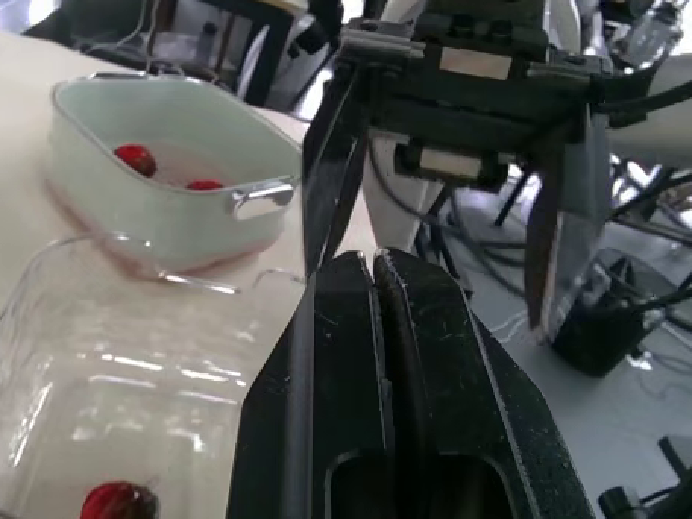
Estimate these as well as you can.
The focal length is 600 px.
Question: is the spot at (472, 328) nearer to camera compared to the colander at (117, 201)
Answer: Yep

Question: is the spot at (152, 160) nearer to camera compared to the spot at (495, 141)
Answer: Nope

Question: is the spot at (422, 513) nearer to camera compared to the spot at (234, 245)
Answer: Yep

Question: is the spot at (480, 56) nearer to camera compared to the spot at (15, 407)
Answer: Yep

